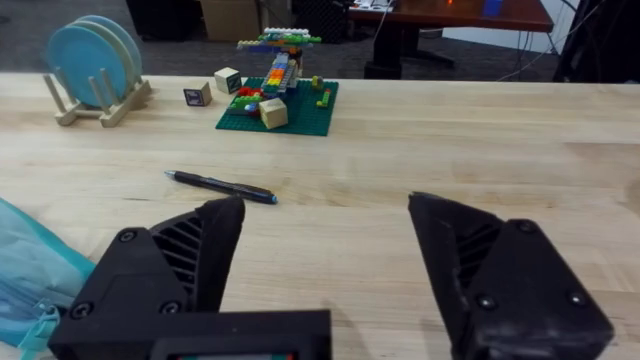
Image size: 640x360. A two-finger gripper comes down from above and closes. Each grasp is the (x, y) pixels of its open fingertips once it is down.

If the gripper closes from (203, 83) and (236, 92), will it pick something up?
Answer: No

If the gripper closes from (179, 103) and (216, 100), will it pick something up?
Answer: Yes

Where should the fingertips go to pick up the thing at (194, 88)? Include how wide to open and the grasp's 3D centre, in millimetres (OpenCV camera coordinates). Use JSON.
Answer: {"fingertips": [[181, 101], [217, 96]], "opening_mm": 55, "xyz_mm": [-196, -119, 573]}

